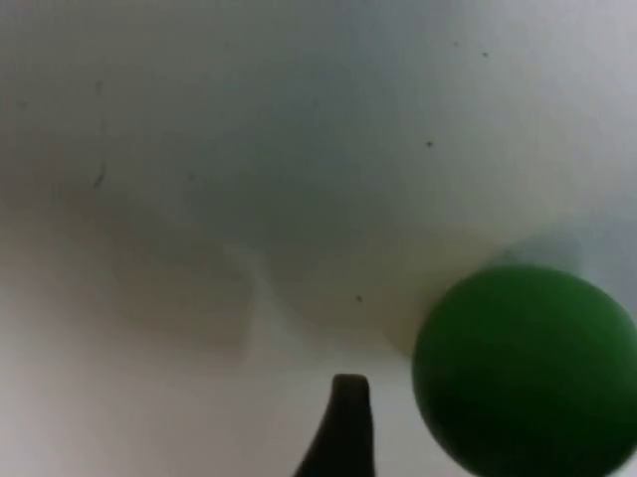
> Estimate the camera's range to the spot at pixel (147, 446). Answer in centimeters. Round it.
16
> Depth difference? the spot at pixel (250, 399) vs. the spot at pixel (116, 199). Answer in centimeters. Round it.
3
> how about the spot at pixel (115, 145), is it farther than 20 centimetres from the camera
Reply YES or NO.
NO
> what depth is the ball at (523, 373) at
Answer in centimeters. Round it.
10
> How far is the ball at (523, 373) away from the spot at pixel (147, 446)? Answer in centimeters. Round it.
10
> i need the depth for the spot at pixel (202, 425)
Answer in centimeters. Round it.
15
